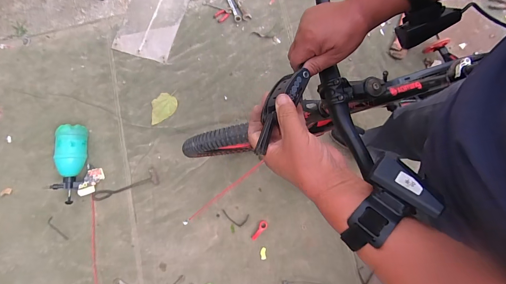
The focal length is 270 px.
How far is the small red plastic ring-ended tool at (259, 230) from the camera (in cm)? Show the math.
Edges: (265, 220), (254, 240)
Physical size across the line of sight ≈ 9.9 cm
Size in the image = √((265 - 254)² + (240 - 220)²) = 23 px
Depth = focal length · physical size / size in the image = 270 · 9.9 / 23 = 116.2 cm
